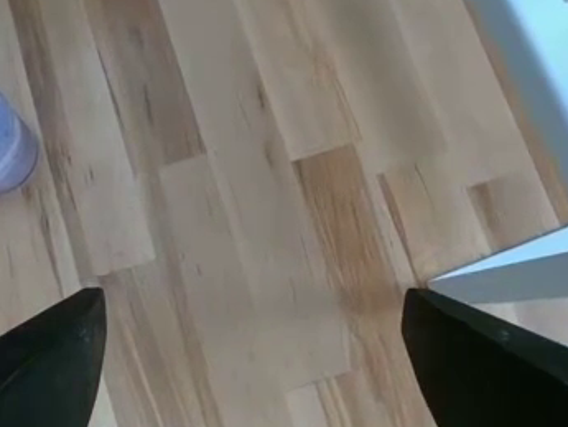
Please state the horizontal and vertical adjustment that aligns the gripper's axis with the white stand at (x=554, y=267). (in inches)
4.2 inches right, then 1.0 inches down
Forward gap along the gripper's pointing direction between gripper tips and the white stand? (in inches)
2.7 inches
